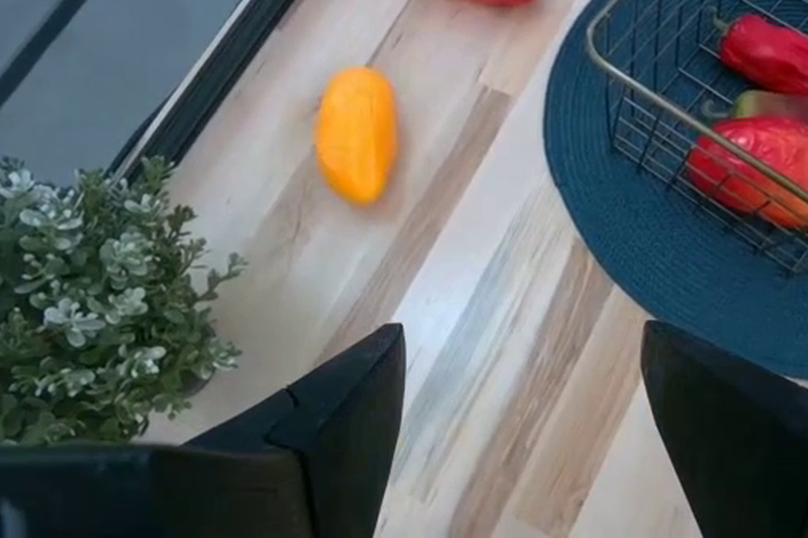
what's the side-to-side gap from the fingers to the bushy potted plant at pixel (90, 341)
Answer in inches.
6.9 inches left.
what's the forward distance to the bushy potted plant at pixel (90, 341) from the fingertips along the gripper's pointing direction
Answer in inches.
Approx. 3.8 inches.
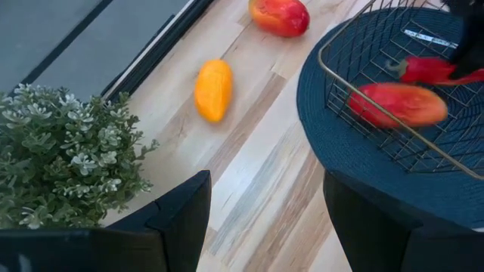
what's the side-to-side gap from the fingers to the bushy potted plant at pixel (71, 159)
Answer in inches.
6.9 inches left.
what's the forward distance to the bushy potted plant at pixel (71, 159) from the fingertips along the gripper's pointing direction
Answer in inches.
Approx. 4.4 inches.
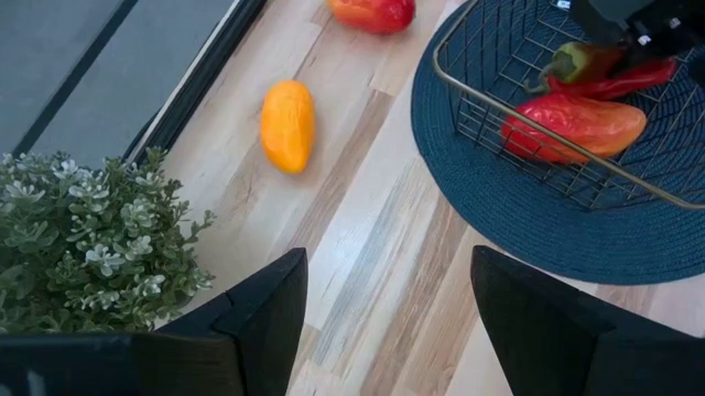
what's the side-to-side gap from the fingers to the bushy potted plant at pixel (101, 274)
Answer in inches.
6.8 inches left.
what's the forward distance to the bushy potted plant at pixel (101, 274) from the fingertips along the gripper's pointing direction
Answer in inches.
Approx. 3.9 inches.
